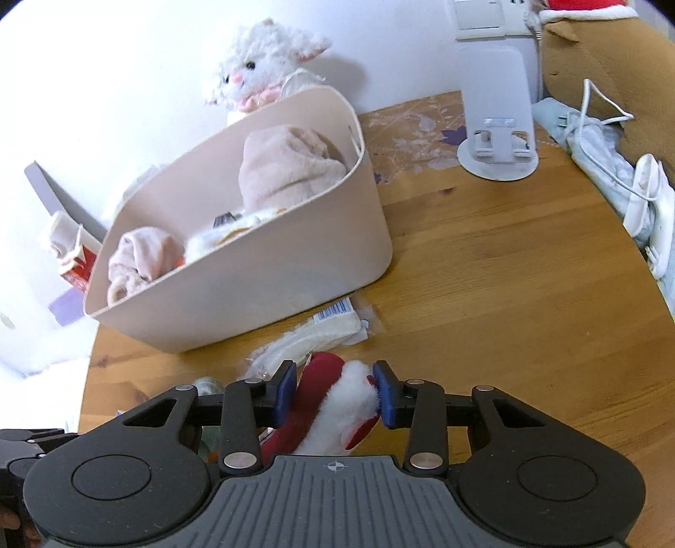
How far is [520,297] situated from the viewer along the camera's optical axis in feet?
0.70

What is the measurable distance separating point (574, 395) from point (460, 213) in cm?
18.1

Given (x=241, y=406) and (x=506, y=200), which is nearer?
(x=241, y=406)

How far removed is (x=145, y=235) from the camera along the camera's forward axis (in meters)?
0.29

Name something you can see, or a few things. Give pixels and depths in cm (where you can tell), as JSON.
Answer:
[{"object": "white cable", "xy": [584, 105]}, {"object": "white plush lamb", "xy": [261, 68]}, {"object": "white phone stand", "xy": [498, 127], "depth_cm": 23.1}]

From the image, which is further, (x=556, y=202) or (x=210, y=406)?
(x=556, y=202)

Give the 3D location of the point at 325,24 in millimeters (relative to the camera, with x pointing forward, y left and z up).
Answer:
(323, 9, 360)

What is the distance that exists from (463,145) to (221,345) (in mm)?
325

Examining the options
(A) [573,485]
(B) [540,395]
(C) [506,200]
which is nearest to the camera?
(A) [573,485]

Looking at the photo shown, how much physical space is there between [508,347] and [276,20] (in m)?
0.45

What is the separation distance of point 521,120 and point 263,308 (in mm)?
281

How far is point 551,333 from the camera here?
19.1 cm

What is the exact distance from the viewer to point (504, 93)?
21.2 centimetres

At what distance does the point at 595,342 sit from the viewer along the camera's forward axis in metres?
0.17

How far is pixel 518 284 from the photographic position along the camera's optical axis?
0.22 m

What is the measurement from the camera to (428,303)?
24.1 centimetres

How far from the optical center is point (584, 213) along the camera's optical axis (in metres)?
0.21

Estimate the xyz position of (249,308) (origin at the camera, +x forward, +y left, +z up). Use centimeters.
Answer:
(25.5, 6.7, -1.5)
